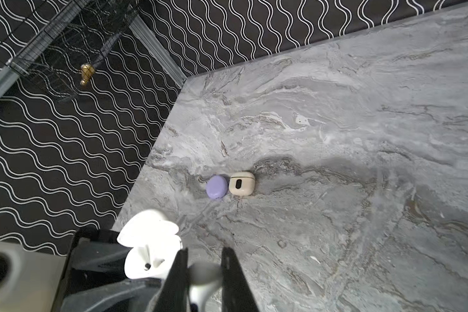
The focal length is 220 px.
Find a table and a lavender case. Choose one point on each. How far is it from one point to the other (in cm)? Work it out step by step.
Table: at (376, 118), depth ~ 37.2 cm
Lavender case: at (216, 187), depth ~ 46.1 cm
Offset across the image ~ 30.1 cm
Depth offset = 46.1 - 37.2 = 8.9 cm
Total distance = sqrt(offset across the image**2 + depth offset**2) = sqrt(30.1**2 + 8.9**2) = 31.4 cm
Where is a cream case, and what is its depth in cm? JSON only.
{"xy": [241, 183], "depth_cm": 42.7}
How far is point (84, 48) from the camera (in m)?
0.64
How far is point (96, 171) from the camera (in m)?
0.65
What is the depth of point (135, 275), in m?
0.15
